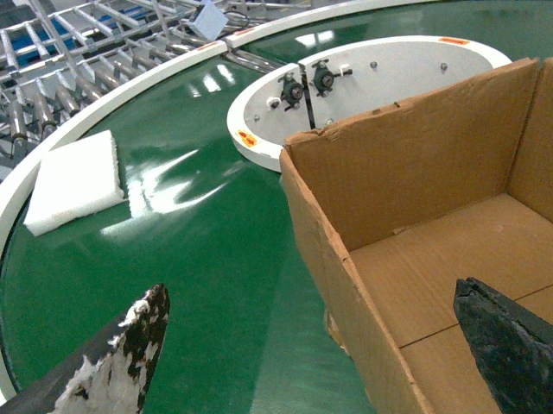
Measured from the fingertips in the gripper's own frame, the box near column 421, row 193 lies 170 mm right, 136 mm down and 327 mm forward.
